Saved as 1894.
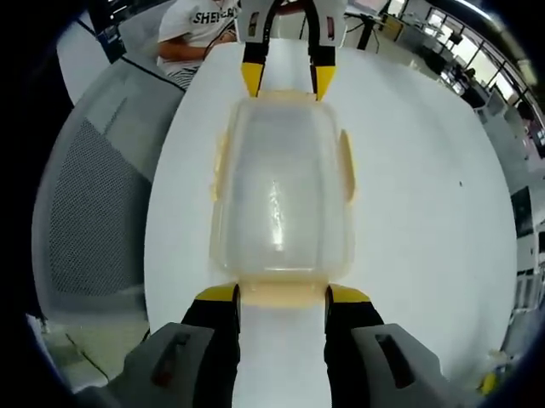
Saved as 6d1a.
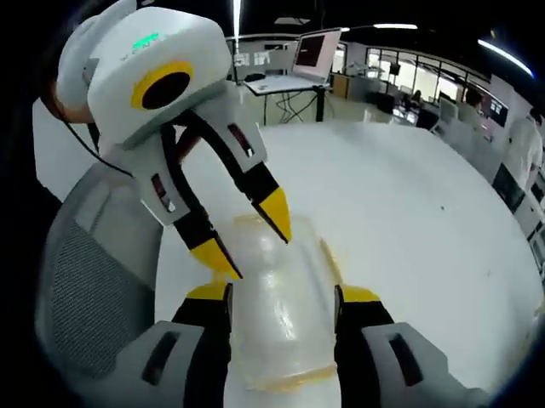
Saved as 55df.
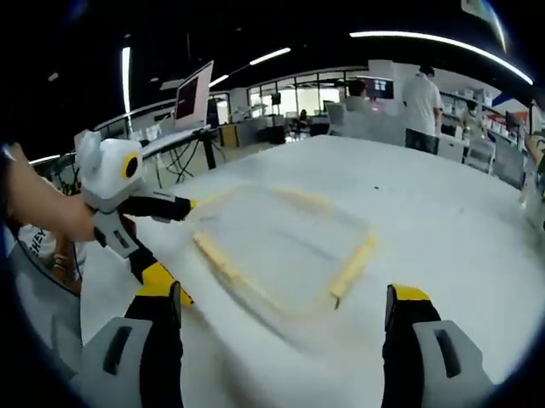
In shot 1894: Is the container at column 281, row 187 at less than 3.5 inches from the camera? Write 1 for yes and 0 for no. 0
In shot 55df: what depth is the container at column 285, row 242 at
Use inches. 9.4 inches
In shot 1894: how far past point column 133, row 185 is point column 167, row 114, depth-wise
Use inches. 2.1 inches
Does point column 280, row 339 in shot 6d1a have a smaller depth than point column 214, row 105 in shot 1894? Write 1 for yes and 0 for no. 1
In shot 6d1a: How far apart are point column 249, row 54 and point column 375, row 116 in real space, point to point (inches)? 149.2 inches
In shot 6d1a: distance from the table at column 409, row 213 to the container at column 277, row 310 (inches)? 11.9 inches
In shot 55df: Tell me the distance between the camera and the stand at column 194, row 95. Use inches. 20.9 inches
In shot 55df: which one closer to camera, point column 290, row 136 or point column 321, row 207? point column 321, row 207
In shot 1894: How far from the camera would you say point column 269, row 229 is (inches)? 7.7 inches
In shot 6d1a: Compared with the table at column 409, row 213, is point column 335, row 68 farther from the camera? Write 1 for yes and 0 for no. 1
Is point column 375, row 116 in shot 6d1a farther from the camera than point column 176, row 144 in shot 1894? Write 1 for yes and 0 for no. 1
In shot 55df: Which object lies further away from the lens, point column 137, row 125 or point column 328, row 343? point column 137, row 125
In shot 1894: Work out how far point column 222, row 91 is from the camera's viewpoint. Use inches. 11.1 inches
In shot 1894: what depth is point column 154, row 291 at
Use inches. 7.1 inches
